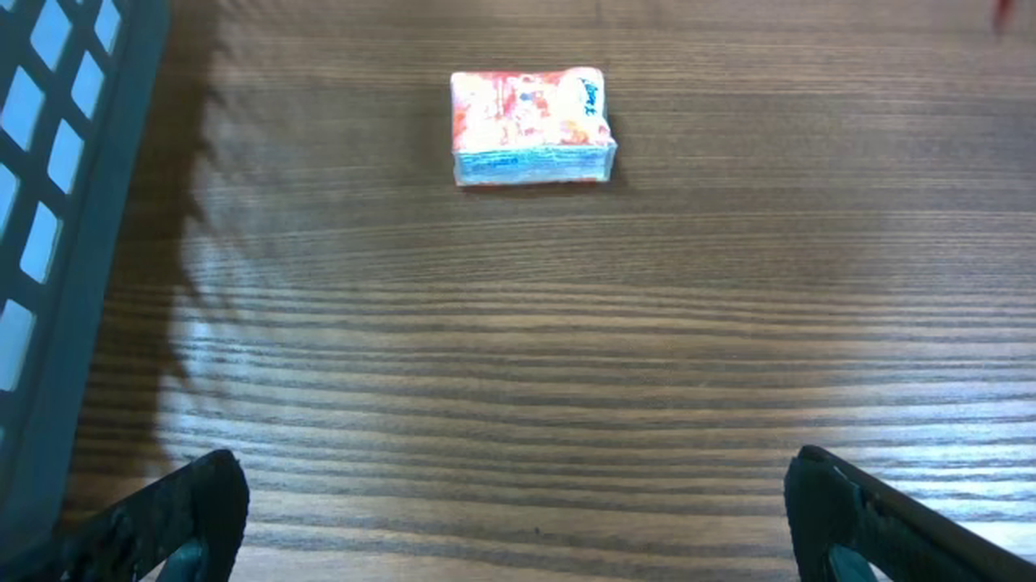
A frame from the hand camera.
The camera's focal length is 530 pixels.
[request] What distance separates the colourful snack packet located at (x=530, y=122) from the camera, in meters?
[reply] 0.237 meters
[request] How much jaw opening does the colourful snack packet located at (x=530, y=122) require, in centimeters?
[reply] 6.9 centimeters
